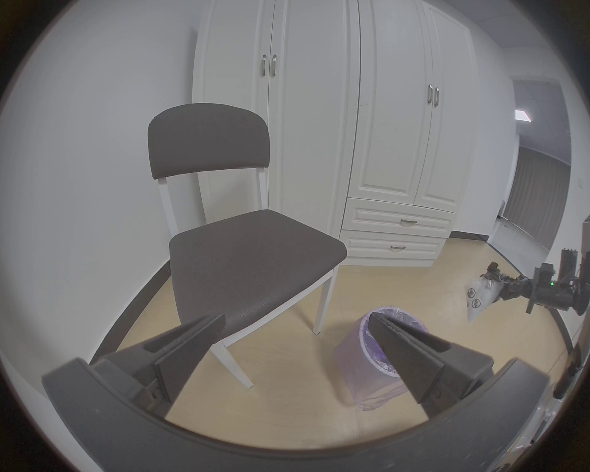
Query: Depth-wise, the spot at pixel (280, 175) or the spot at pixel (308, 360): which comes first?
Result: The spot at pixel (308, 360) sits closer.
Query: How far into the scene is the spot at pixel (226, 268), counting from the camera? A rough figure will do.
Result: Roughly 303 mm.
Query: whats closer to the camera the spot at pixel (325, 357) or the spot at pixel (231, 173)
Result: That would be the spot at pixel (325, 357).
Query: How far is the spot at pixel (308, 360) away from the spot at pixel (226, 268)? A rough figure will do.
Result: ~483 mm
Query: I want to know how far the spot at pixel (290, 233) is from the camera. A rough figure will do.
Result: Maybe 437 mm.
